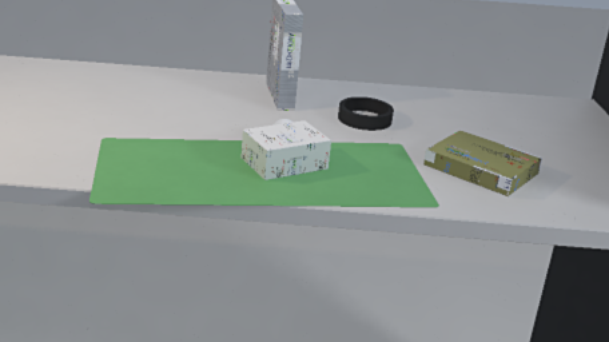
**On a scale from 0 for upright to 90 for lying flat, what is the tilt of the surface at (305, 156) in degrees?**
0

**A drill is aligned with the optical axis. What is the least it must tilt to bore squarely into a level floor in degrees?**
64

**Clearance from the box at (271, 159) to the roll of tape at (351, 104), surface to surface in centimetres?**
12.9

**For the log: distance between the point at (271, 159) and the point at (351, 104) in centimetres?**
31.3

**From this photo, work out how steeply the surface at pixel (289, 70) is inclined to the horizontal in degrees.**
90

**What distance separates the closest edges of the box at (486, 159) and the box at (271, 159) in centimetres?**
15.2

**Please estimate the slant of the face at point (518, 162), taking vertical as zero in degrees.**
90

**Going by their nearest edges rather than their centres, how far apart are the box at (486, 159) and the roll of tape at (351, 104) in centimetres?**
11.4

